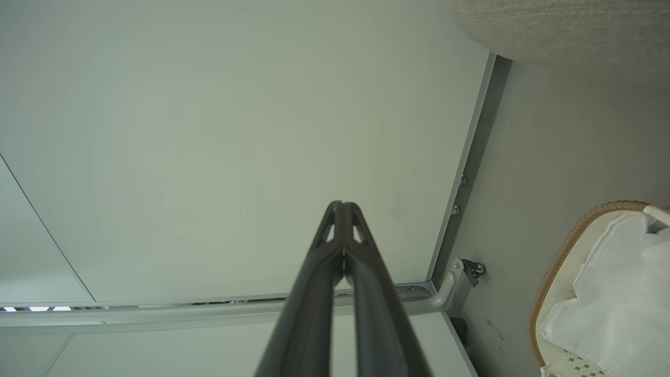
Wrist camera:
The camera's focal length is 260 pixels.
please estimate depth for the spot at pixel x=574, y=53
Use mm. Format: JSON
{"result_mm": 184}

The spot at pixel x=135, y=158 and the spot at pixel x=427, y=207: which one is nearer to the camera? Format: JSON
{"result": "spot at pixel x=135, y=158"}

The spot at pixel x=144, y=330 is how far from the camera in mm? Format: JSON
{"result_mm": 722}

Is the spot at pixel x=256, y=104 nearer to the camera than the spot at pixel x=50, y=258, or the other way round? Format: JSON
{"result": "spot at pixel x=256, y=104"}

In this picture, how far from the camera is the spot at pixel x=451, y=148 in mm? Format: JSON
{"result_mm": 687}

